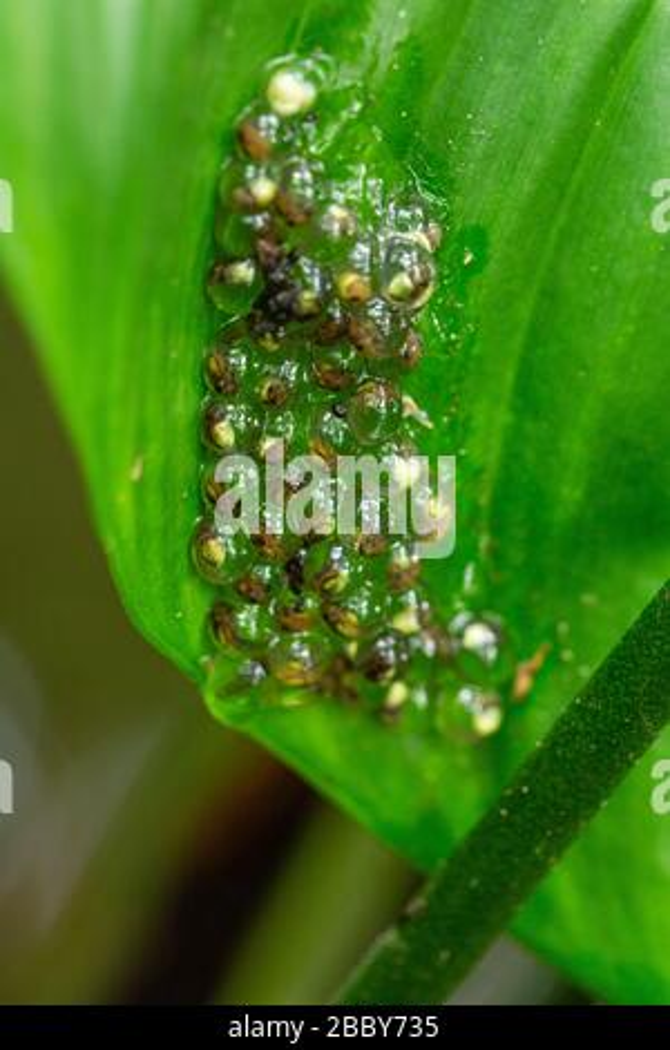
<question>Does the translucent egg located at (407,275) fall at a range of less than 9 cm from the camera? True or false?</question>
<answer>false</answer>
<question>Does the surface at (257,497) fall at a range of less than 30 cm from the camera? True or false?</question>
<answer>true</answer>
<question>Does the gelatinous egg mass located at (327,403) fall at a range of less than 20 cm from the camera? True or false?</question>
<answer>true</answer>
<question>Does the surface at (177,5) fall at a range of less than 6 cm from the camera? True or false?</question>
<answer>false</answer>
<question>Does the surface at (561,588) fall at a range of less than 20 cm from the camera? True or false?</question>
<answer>true</answer>
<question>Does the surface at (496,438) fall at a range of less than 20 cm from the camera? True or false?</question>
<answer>true</answer>
